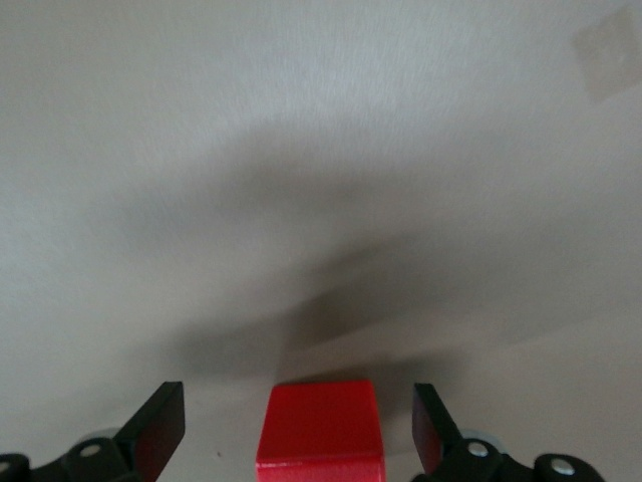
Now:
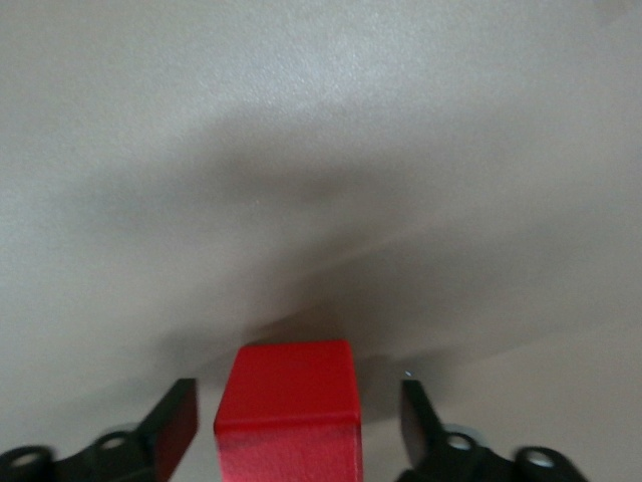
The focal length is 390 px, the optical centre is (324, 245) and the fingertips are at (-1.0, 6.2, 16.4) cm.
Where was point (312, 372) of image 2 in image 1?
[339, 411]
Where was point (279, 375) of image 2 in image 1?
[310, 414]
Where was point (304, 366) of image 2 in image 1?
[332, 405]
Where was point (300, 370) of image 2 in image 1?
[328, 409]
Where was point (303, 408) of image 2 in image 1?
[333, 448]
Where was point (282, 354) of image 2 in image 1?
[311, 393]
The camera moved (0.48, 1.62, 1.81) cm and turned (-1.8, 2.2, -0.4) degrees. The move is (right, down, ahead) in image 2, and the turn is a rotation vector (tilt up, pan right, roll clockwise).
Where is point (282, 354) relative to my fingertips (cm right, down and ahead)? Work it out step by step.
Same point in image 1: (311, 393)
Lens distortion: small
Corrected for the turn = (311, 393) rotated by (1.8, -2.2, 0.4) degrees = (295, 379)
Parallax in y = 379 - 354 = 25 px
Pixels from centre = 379 - 245 = 134 px
Depth = (focal length * move down - pixels from centre * move ahead) / parallax = (390 * 1.62 - 134 * 1.81) / 25 = (631.8 - 242.54) / 25 = 389.26 / 25 = 15.6 cm
Right of the camera = (x - centre x) * depth / focal length = (282 - 324) * 15.6 / 390 = -1.7 cm
Down from the camera = (y - centre y) * depth / focal length = (354 - 245) * 15.6 / 390 = 4.4 cm
From the fingertips = (right, down, depth) - fingertips = (-1.7, 4.4, 15.6) - (-1.0, 6.2, 16.4) = (-0.7, -1.8, -0.8) cm
Would closing now pinch that exact spot? no
